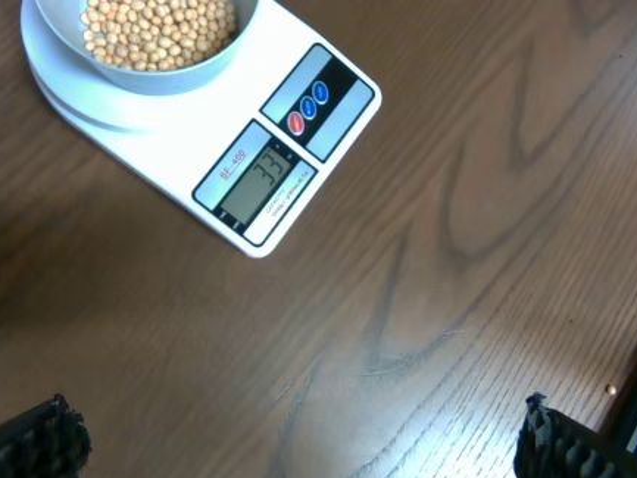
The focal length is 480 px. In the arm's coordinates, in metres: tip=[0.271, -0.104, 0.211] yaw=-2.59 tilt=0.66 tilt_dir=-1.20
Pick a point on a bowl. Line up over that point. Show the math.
Bowl: at (175, 81)
Where the gripper would land: (256, 380)
Offset right in the picture ≈ -0.052 m
Offset up in the picture ≈ 0.164 m
Picture right, in the arm's axes = (cos(yaw), sin(yaw)) = (cos(-2.59), sin(-2.59)) = (-0.852, -0.524)
Picture up, in the arm's axes = (-sin(yaw), cos(yaw)) = (0.524, -0.852)
Move = offset right · picture right + offset up · picture up = -0.052 · (-0.852, -0.524) + 0.164 · (0.524, -0.852) = (0.130, -0.112) m
Goal = tip + move = (0.271, -0.104) + (0.130, -0.112) = (0.401, -0.216) m
Length of the move = √(0.130² + (-0.112)²) = 0.172 m
Already lined up (within 0.02 m)? 0.172 ≥ 0.02, so no
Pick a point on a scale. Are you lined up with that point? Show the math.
Scale: at (237, 144)
Where the gripper would land: (256, 380)
Offset right in the picture ≈ -0.018 m
Offset up in the picture ≈ 0.150 m
Picture right, in the arm's axes = (cos(yaw), sin(yaw)) = (cos(-2.59), sin(-2.59)) = (-0.852, -0.524)
Picture up, in the arm's axes = (-sin(yaw), cos(yaw)) = (0.524, -0.852)
Move = offset right · picture right + offset up · picture up = -0.018 · (-0.852, -0.524) + 0.150 · (0.524, -0.852) = (0.094, -0.118) m
Goal = tip + move = (0.271, -0.104) + (0.094, -0.118) = (0.365, -0.222) m
Length of the move = √(0.094² + (-0.118)²) = 0.151 m
Lined up (within 0.02 m)? 0.151 ≥ 0.02, so no
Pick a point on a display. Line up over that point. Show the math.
Display: at (267, 171)
Where the gripper would land: (256, 380)
Offset right in the picture ≈ 0.001 m
Offset up in the picture ≈ 0.134 m
Picture right, in the arm's axes = (cos(yaw), sin(yaw)) = (cos(-2.59), sin(-2.59)) = (-0.852, -0.524)
Picture up, in the arm's axes = (-sin(yaw), cos(yaw)) = (0.524, -0.852)
Move = offset right · picture right + offset up · picture up = 0.001 · (-0.852, -0.524) + 0.134 · (0.524, -0.852) = (0.069, -0.115) m
Goal = tip + move = (0.271, -0.104) + (0.069, -0.115) = (0.340, -0.219) m
Length of the move = √(0.069² + (-0.115)²) = 0.134 m
Already lined up (within 0.02 m)? 0.134 ≥ 0.02, so no
